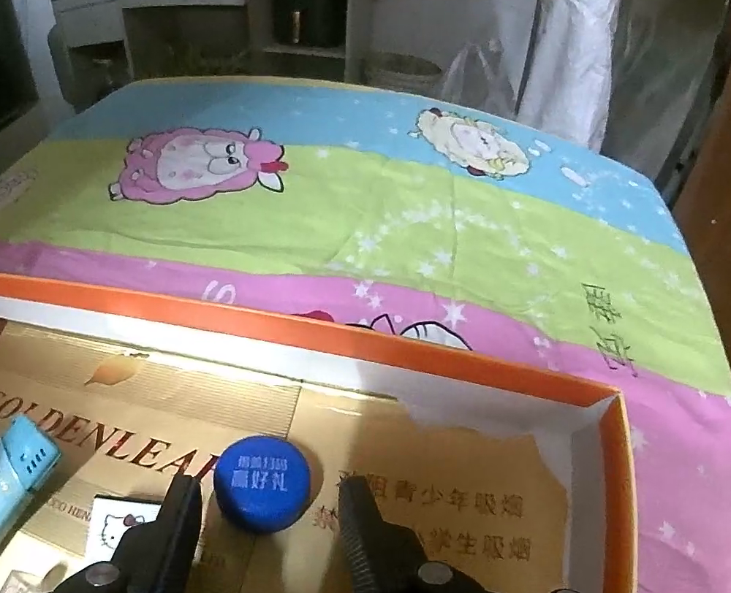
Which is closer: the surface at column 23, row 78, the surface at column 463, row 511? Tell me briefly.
The surface at column 463, row 511 is nearer the lens.
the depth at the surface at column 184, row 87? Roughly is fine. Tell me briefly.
The camera is 38 cm from the surface at column 184, row 87.
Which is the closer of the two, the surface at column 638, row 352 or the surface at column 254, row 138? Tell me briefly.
The surface at column 638, row 352.
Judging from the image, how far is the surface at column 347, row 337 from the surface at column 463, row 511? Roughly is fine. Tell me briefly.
About 7 cm, straight-line.
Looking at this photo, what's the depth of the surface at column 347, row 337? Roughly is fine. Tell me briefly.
14 cm or so.
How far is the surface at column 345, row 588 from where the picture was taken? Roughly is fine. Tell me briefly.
11 cm or so.
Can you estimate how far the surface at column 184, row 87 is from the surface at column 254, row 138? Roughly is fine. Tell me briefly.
I'd say 16 cm.
